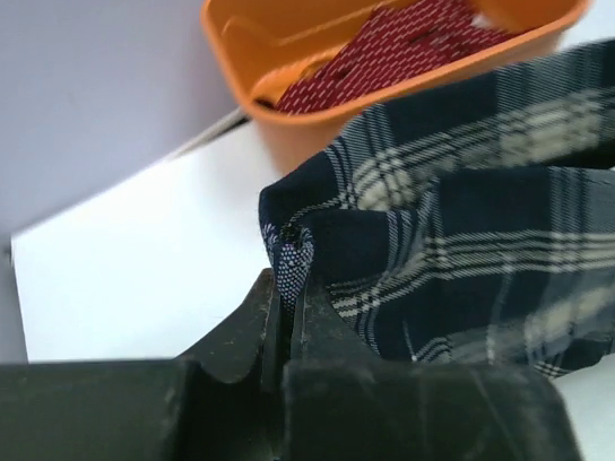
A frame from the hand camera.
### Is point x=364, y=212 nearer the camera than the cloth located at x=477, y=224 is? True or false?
true

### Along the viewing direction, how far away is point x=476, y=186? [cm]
16.6

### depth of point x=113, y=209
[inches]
23.2

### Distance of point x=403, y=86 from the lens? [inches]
15.5

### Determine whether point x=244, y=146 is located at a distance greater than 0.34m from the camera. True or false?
true

